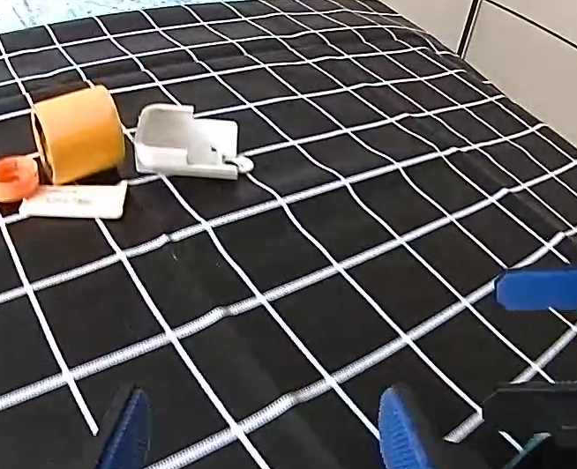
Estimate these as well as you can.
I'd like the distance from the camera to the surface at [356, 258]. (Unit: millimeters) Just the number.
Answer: 281
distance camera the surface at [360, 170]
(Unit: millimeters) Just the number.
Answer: 338
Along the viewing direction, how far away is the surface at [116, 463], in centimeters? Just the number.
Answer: 8.9
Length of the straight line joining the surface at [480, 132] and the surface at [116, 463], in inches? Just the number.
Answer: 15.9
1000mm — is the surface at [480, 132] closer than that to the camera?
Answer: Yes
